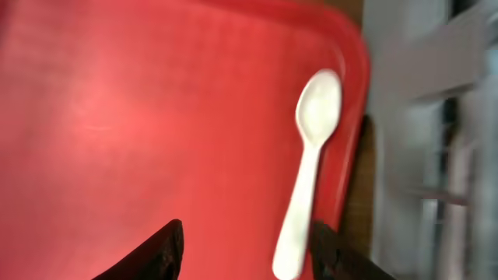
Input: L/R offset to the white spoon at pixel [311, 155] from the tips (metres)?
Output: 0.048 metres to the right
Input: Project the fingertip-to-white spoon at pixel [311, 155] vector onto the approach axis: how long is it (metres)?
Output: about 0.096 metres
